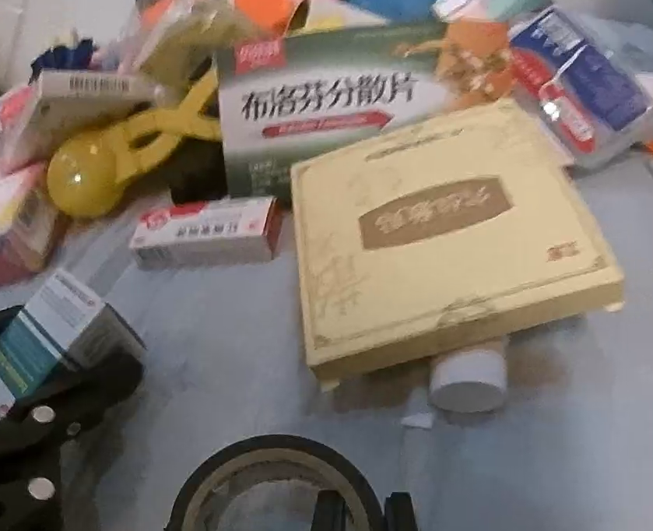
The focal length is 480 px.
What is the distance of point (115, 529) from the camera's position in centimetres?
13.9

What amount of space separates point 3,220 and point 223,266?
144 millimetres

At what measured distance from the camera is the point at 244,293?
0.674 feet

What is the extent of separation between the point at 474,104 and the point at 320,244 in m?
0.108

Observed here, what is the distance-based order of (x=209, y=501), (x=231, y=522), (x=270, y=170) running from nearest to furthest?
(x=209, y=501)
(x=231, y=522)
(x=270, y=170)

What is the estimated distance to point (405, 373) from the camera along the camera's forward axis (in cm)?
16.3

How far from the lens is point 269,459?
0.375 feet

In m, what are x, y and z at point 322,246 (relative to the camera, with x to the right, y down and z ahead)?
(-0.001, -0.007, 0.170)

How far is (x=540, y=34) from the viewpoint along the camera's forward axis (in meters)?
0.224

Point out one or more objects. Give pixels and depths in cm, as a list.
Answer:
- black tape roll (217,511): 11.3 cm
- white bottle (468,379): 13.7 cm

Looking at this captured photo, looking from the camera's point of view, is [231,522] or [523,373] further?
[523,373]

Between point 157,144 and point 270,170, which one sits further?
point 157,144

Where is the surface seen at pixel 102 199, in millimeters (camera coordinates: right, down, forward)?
(-131, -44, 261)

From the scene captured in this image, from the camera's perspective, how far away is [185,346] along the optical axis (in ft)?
0.625

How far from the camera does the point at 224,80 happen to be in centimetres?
22.7

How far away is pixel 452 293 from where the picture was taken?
0.139 meters

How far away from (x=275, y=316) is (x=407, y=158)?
8.1 cm
